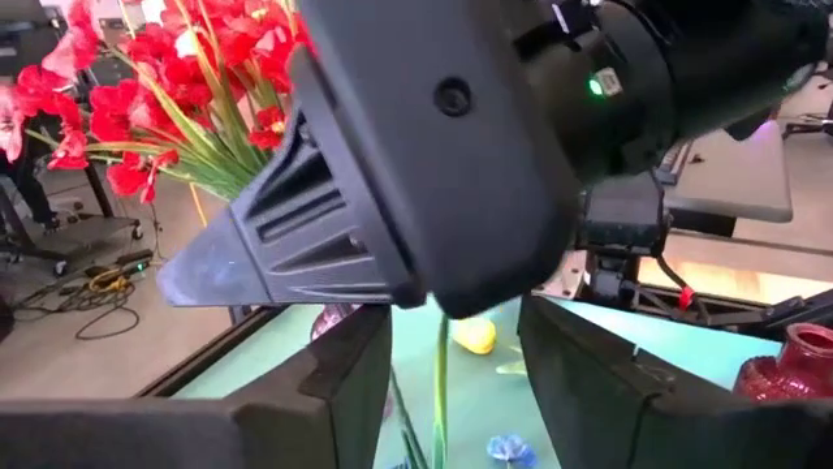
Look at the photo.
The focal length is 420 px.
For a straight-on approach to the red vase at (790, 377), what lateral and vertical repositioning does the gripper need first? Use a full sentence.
To aim the arm at the red vase at (790, 377), jog it 22 centimetres to the right and 12 centimetres down.

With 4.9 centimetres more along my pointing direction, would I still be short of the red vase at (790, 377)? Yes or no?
Yes

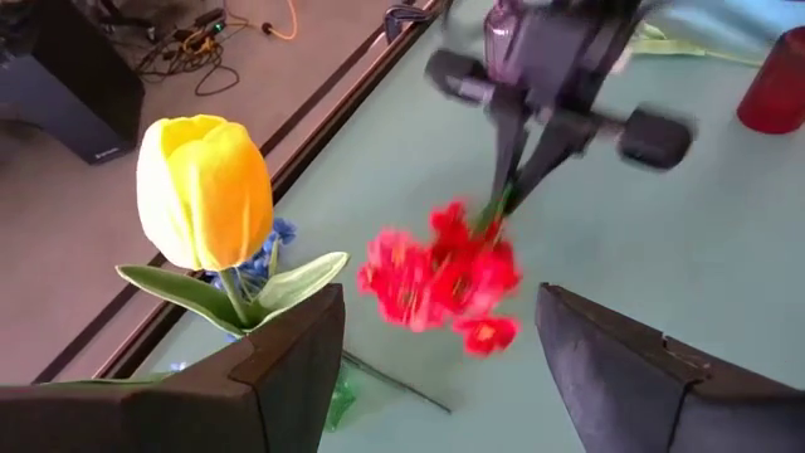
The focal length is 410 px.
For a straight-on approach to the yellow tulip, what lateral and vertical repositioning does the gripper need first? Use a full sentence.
To aim the arm at the yellow tulip, jog it 6 centimetres to the left and 3 centimetres up.

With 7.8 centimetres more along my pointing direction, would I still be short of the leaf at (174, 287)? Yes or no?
No

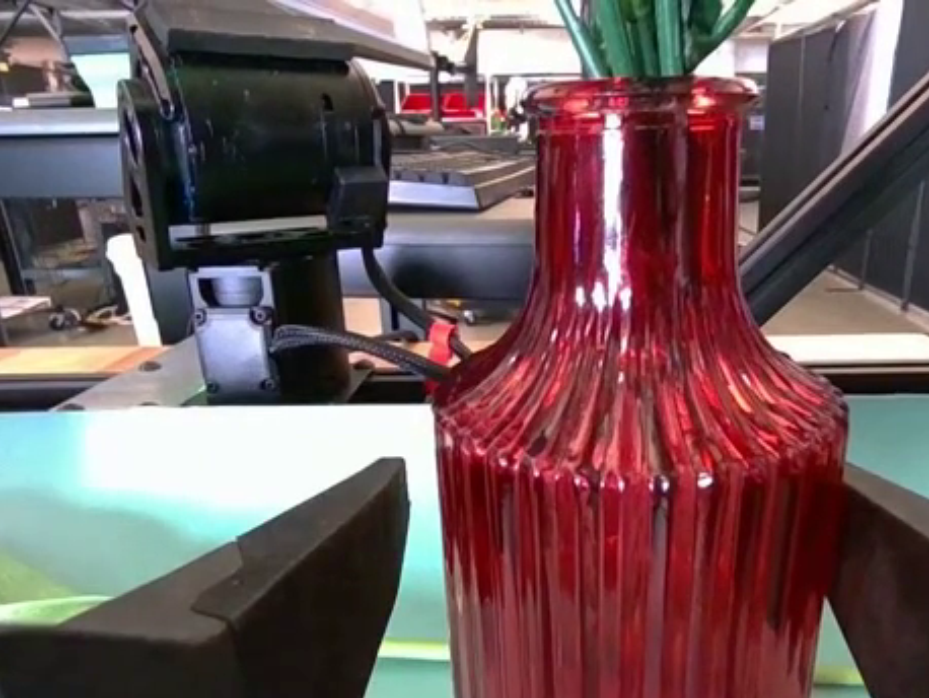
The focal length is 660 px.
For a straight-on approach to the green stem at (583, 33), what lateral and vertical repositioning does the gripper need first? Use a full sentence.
To aim the arm at the green stem at (583, 33), jog it 1 centimetre to the left and 7 centimetres up.

